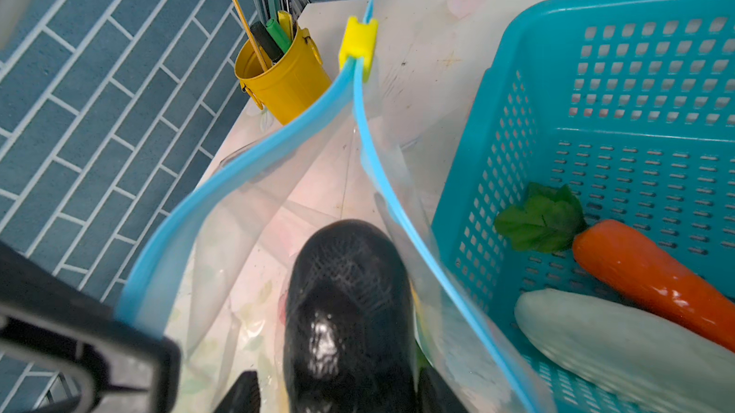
Which of the carrot at (664, 280) or the yellow pen cup at (284, 79) could the wrist camera touch with a longer straight move?
the yellow pen cup
Would choosing the carrot at (664, 280) be an error if the request was for whichever of the carrot at (664, 280) and the yellow pen cup at (284, 79) is further left in the image?
yes
In pixel coordinates with the origin at the top-left and y increasing downward, which has the larger y value: the carrot at (664, 280) or the yellow pen cup at (284, 79)?
the carrot
Reading this image like a line of English text, which would you reach first, the carrot at (664, 280) or the yellow pen cup at (284, 79)?
the yellow pen cup
Rotate this image 180 degrees: would the carrot at (664, 280) then appear lower than the yellow pen cup at (284, 79)?
no
Using a heat-style depth colormap where near is light and far is dark, would the yellow pen cup at (284, 79) or the carrot at (664, 280) be the darker patch? Answer the yellow pen cup at (284, 79) or the carrot at (664, 280).
the yellow pen cup
